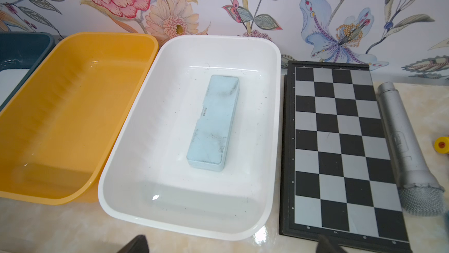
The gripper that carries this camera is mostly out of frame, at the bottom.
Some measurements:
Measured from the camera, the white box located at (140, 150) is 320 mm away.
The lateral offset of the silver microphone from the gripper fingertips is 279 mm right.
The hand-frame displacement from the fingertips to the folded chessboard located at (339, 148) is 172 mm right, 37 mm down and 194 mm forward.
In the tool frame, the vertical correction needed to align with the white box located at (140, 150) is 56 mm down.
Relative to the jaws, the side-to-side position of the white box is 173 mm left.
